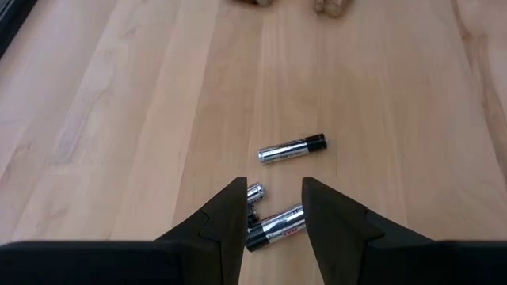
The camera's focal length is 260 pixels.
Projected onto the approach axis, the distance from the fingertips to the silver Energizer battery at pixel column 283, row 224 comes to 2.2 cm.
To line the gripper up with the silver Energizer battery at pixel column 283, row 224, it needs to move 0.5 cm to the right.
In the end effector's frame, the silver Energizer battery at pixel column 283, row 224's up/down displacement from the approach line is 3.4 cm down.
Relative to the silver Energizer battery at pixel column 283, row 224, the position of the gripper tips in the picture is higher.
